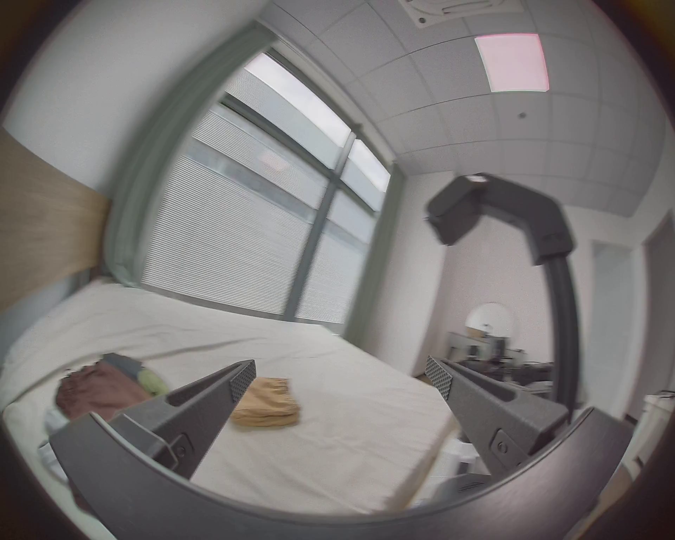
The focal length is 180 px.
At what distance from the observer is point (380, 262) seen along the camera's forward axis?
2388mm

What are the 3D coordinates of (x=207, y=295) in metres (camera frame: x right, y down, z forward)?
(-1.022, 0.200, 1.247)

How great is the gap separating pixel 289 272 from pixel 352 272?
2.715 feet

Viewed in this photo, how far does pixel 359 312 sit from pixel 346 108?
2.554 metres

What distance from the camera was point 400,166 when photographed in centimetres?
251.2

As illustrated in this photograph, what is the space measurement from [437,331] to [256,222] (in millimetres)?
2519

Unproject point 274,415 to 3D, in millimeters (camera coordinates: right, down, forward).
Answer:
(-190, 434, 440)

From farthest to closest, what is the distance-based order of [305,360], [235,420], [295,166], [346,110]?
[346,110], [295,166], [305,360], [235,420]

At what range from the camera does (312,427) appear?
468mm

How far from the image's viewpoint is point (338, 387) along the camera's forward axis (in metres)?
0.774

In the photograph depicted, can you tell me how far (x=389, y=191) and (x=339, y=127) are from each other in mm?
1083

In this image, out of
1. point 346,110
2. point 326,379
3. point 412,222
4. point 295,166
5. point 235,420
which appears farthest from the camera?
point 412,222

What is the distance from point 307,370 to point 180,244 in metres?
1.222

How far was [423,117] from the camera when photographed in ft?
5.327

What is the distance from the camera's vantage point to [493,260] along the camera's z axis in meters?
2.111

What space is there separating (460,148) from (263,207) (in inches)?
98.17

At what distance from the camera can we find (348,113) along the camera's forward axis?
183.9 centimetres

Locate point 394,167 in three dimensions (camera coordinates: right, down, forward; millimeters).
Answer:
(869, -1554, 2457)

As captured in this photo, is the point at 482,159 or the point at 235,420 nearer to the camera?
the point at 235,420

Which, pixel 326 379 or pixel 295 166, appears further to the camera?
pixel 295 166

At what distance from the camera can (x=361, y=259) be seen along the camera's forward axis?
2335 millimetres

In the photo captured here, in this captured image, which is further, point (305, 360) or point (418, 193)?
point (418, 193)

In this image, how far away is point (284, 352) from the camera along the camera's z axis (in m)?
0.971
